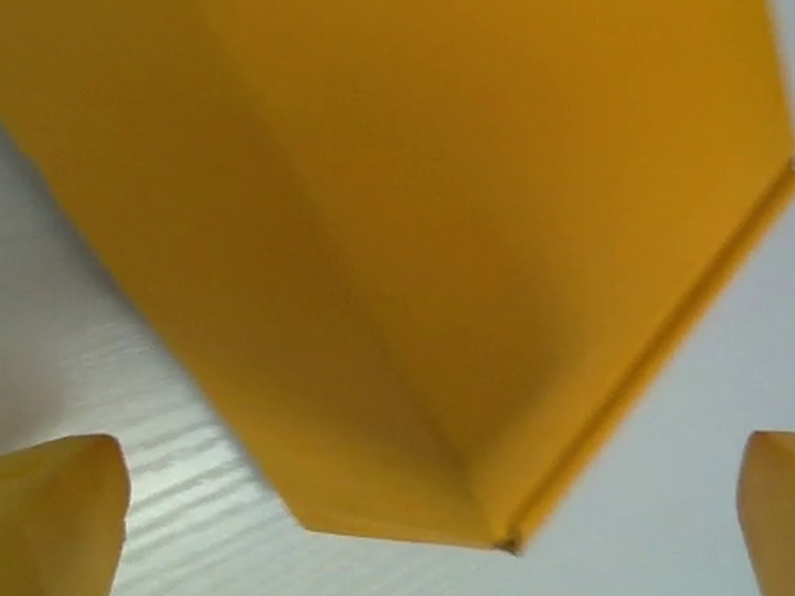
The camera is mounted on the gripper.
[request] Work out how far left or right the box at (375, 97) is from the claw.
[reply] It comes to 5 millimetres to the left.
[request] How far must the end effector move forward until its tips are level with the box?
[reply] 9 millimetres forward.
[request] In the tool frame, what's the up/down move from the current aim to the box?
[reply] 48 millimetres up.
